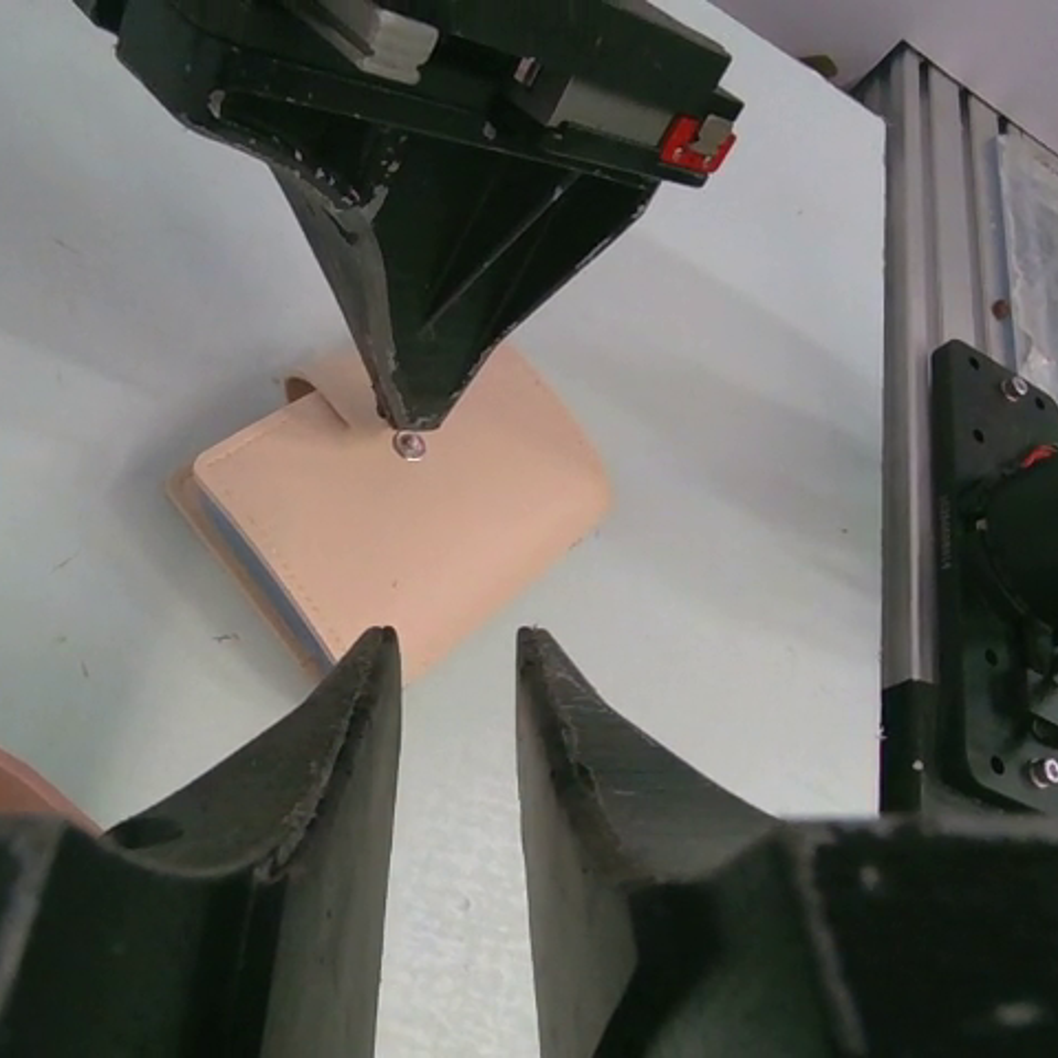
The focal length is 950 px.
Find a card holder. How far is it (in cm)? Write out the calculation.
Pixel: (366, 538)
Edges: (298, 372), (495, 609)
Span in the image = sqrt((495 - 298)^2 + (609 - 372)^2) = 308 px
True span: about 8.0 cm
Distance = focal length * true span / span in the image = 950 * 8.0 / 308 = 24.7 cm
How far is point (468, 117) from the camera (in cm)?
13.9
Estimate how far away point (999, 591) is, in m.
0.340
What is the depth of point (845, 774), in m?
0.298
